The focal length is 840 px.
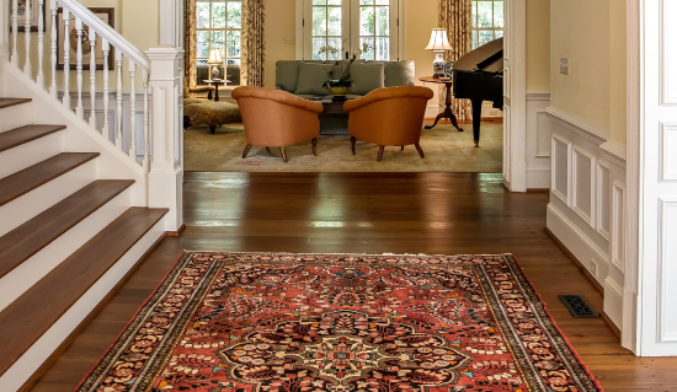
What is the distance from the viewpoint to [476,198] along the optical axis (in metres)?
6.91

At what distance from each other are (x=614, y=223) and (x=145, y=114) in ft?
9.96

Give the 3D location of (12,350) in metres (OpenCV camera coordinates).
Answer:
(-1.16, 0.55, 2.97)

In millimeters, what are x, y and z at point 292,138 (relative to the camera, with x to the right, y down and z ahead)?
(-492, -617, 8955)

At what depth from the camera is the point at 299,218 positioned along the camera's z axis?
6136 millimetres

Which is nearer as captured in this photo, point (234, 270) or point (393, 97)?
point (234, 270)

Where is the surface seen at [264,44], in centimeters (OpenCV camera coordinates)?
(-121, -245, 1358)

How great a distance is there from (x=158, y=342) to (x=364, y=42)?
1069 cm

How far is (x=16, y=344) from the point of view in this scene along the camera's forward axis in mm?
3036

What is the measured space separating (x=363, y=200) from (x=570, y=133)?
217 centimetres

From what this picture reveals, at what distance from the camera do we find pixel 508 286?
14.4ft

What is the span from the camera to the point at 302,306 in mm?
4075

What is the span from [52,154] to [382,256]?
2.15m

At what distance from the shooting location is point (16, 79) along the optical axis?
5356 mm

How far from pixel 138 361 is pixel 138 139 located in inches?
172

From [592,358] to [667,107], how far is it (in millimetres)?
1034

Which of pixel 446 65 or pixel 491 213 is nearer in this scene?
pixel 491 213

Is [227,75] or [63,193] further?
[227,75]

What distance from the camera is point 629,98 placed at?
3.40 m

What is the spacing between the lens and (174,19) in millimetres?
7131

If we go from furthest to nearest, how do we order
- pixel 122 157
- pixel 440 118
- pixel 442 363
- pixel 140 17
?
1. pixel 440 118
2. pixel 140 17
3. pixel 122 157
4. pixel 442 363

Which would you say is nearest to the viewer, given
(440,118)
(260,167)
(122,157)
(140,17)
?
(122,157)

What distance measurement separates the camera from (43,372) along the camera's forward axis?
3181 millimetres
